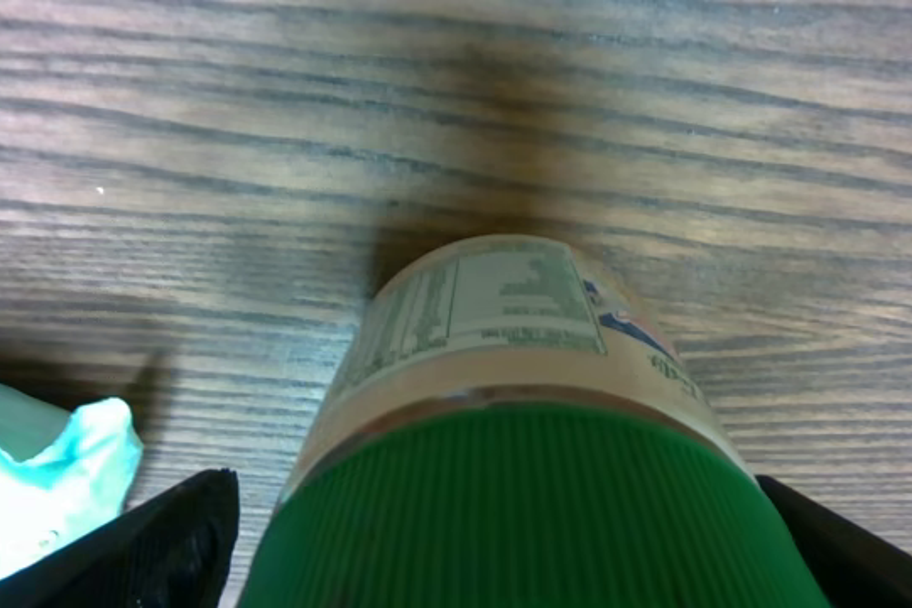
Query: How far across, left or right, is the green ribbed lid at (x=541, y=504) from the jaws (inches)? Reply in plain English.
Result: It comes to 0.2 inches to the right.
